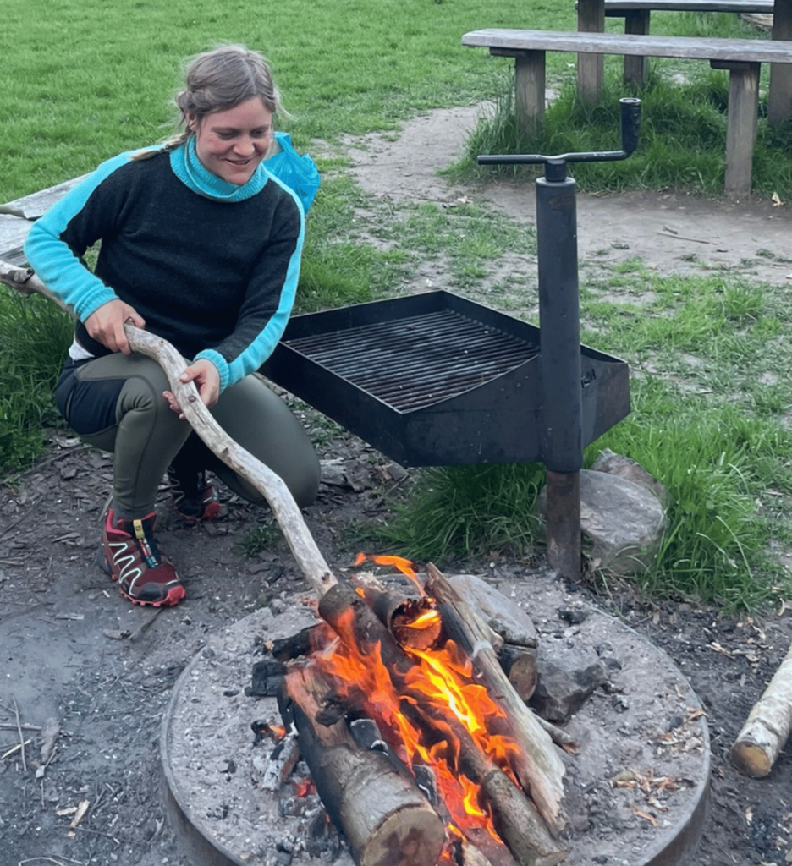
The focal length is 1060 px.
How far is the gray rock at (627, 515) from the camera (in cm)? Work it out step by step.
Edges: (621, 477), (621, 574)
Physical size ≈ 28.6 cm
Size in pixels = 574 - 477 = 97 px
Distance from the camera = focal length × physical size / size in pixels = 1060 × 28.6 / 97 = 312.5 cm
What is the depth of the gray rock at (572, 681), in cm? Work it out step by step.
Edges: (537, 681), (606, 681)
Physical size ≈ 15.6 cm
Size in pixels = 606 - 537 = 69 px
Distance from the camera = focal length × physical size / size in pixels = 1060 × 15.6 / 69 = 239.7 cm
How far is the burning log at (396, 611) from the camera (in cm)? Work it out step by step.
Edges: (363, 571), (425, 650)
Physical size ≈ 22.0 cm
Size in pixels = √((425 - 363)² + (650 - 571)²) = 100 px
Distance from the camera = focal length × physical size / size in pixels = 1060 × 22.0 / 100 = 233.2 cm
